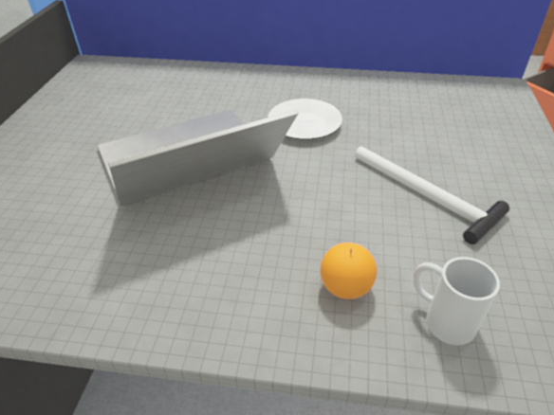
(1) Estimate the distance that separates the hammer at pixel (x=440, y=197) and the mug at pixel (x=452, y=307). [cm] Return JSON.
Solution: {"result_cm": 28.9}
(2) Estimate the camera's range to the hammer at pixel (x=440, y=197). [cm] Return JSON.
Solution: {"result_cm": 81.6}
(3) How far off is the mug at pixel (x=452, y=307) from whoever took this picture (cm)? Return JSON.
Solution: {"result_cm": 57.7}
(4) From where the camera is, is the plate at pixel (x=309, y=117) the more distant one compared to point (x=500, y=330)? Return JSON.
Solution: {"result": true}
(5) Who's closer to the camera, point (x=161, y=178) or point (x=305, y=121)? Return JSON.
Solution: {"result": "point (x=161, y=178)"}
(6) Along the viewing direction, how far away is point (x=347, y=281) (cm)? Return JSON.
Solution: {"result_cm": 63.3}
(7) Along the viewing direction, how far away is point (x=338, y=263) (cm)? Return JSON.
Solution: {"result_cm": 64.0}
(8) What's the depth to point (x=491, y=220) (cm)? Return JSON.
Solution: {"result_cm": 76.5}
